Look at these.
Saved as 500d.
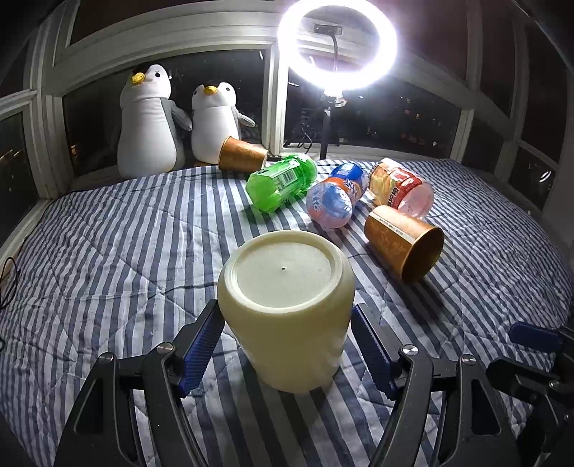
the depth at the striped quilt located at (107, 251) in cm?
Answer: around 23.4 cm
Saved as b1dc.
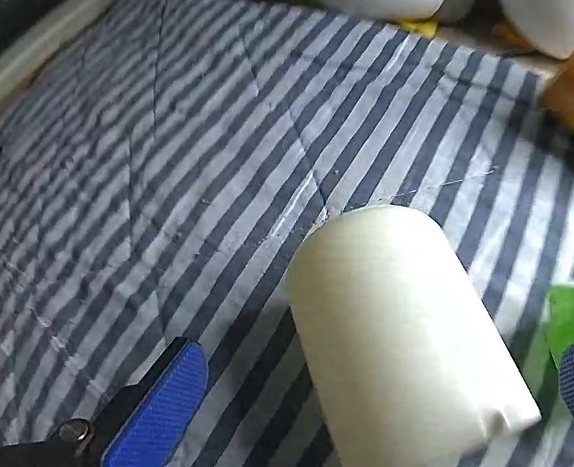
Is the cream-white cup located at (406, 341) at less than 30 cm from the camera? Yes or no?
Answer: yes
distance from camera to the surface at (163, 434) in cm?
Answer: around 9.4 cm
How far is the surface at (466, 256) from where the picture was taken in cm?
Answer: around 20.8 cm
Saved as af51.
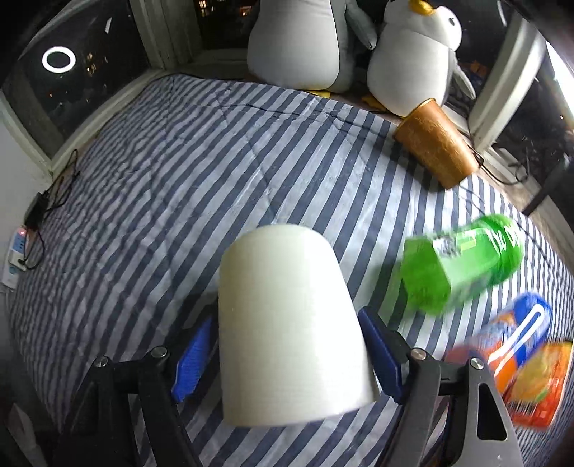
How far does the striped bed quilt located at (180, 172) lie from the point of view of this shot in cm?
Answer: around 21.6 cm
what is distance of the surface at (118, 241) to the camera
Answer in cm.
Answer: around 18.7 cm
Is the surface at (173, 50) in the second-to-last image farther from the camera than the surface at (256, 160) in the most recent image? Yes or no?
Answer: yes
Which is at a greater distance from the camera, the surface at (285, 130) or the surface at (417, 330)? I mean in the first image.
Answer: the surface at (285, 130)
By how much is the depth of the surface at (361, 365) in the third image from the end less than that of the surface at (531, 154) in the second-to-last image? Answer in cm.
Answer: 7.2 cm
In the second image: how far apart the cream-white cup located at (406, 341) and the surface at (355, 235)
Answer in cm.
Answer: around 4.4 cm
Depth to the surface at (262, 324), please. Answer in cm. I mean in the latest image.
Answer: around 8.4 cm
